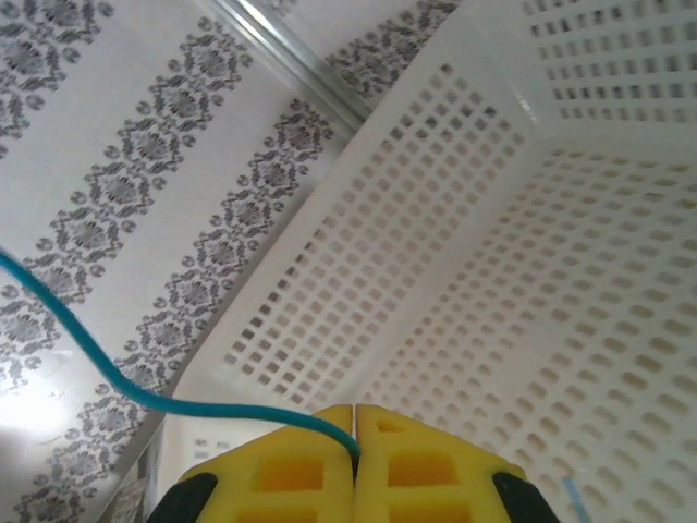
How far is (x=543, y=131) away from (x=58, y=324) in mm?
507

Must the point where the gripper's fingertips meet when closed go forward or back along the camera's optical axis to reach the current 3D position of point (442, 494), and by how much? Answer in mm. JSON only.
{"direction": "back", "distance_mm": 34}

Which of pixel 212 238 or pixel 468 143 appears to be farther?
pixel 212 238

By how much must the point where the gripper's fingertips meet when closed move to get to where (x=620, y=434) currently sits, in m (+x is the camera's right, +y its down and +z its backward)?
(0.111, 0.034, -0.082)

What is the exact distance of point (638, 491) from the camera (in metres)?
0.16

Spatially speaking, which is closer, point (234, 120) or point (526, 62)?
point (526, 62)

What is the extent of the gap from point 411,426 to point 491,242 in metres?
0.22

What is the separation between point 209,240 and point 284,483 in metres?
0.49

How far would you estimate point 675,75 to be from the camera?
0.631ft

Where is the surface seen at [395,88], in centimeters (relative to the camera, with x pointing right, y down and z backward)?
(3.0, -11.1, -26.8)

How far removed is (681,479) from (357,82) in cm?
48.1

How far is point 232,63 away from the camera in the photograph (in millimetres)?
498

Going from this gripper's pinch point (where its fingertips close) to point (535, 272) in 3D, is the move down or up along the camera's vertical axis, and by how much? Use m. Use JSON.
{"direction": "up", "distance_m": 0.031}

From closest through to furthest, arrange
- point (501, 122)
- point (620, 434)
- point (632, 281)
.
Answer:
point (620, 434) → point (632, 281) → point (501, 122)

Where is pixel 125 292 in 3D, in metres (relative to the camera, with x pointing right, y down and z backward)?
(-0.257, 0.031, -0.492)

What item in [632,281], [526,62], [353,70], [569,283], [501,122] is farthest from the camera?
[353,70]

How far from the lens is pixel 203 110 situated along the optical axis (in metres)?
0.49

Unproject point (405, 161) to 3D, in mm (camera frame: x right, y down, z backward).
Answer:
(37, -67, -275)

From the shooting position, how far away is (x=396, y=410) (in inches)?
10.67

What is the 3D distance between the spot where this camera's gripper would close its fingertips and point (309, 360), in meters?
0.20

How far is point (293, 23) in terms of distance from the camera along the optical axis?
18.89 inches

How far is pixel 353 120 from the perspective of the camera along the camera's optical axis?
56.0 cm

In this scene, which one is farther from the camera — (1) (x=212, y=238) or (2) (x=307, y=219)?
(1) (x=212, y=238)

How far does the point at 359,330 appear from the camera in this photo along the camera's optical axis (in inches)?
11.47

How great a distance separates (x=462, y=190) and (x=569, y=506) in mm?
187

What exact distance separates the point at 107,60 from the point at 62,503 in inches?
19.89

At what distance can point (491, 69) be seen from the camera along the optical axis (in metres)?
0.26
